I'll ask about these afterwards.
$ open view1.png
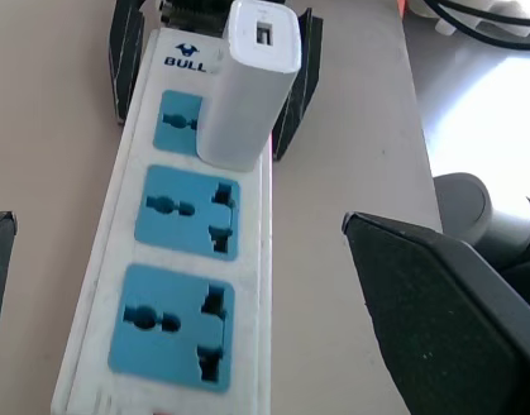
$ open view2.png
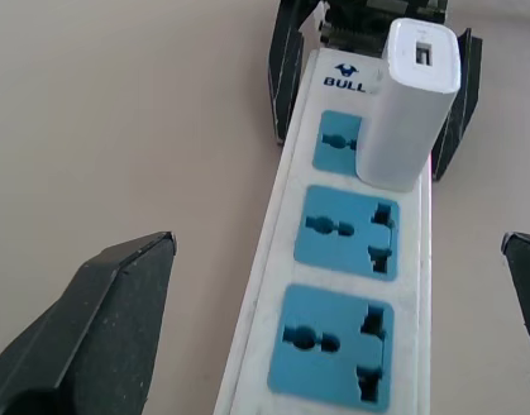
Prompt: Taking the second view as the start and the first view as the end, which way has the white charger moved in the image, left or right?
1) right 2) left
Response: 2

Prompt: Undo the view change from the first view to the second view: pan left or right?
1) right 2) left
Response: 1

